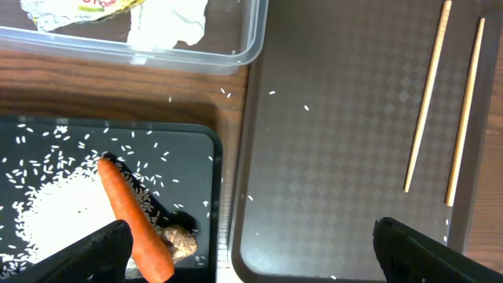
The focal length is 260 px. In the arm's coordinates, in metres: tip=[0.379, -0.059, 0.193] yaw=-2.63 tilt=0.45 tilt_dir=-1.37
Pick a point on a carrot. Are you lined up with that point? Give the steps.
Carrot: at (151, 252)
Going straight down, the gripper lands at: (227, 166)
Gap right in the picture ≈ -0.074 m
Gap up in the picture ≈ -0.077 m
Picture right, in the arm's axes = (cos(yaw), sin(yaw)) = (cos(-2.63), sin(-2.63)) = (-0.872, -0.490)
Picture up, in the arm's axes = (-sin(yaw), cos(yaw)) = (0.490, -0.872)
Move = gap right × picture right + gap up × picture up = -0.074 × (-0.872, -0.490) + (-0.077) × (0.490, -0.872) = (0.027, 0.103) m
Target = tip + move = (0.379, -0.059) + (0.027, 0.103) = (0.406, 0.044) m
Length of the move = √(0.027² + 0.103²) = 0.106 m
Lined up (within 0.02 m)? 0.106 ≥ 0.02, so no
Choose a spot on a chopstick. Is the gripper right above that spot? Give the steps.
Chopstick: at (437, 58)
Going straight down, the gripper lands at: (227, 166)
Gap right in the picture ≈ 0.262 m
Gap up in the picture ≈ 0.134 m
Picture right, in the arm's axes = (cos(yaw), sin(yaw)) = (cos(-2.63), sin(-2.63)) = (-0.872, -0.490)
Picture up, in the arm's axes = (-sin(yaw), cos(yaw)) = (0.490, -0.872)
Move = gap right × picture right + gap up × picture up = 0.262 × (-0.872, -0.490) + 0.134 × (0.490, -0.872) = (-0.163, -0.245) m
Target = tip + move = (0.379, -0.059) + (-0.163, -0.245) = (0.216, -0.304) m
Length of the move = √((-0.163)² + (-0.245)²) = 0.294 m
Lined up (within 0.02 m)? 0.294 ≥ 0.02, so no
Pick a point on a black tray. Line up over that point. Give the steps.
Black tray: at (341, 64)
Going straight down, the gripper lands at: (227, 166)
Gap right in the picture ≈ 0.135 m
Gap up in the picture ≈ 0.122 m
Picture right, in the arm's axes = (cos(yaw), sin(yaw)) = (cos(-2.63), sin(-2.63)) = (-0.872, -0.490)
Picture up, in the arm's axes = (-sin(yaw), cos(yaw)) = (0.490, -0.872)
Move = gap right × picture right + gap up × picture up = 0.135 × (-0.872, -0.490) + 0.122 × (0.490, -0.872) = (-0.058, -0.173) m
Target = tip + move = (0.379, -0.059) + (-0.058, -0.173) = (0.321, -0.232) m
Length of the move = √((-0.058)² + (-0.173)²) = 0.182 m
Lined up before the move (within 0.02 m)? 0.182 ≥ 0.02, so no
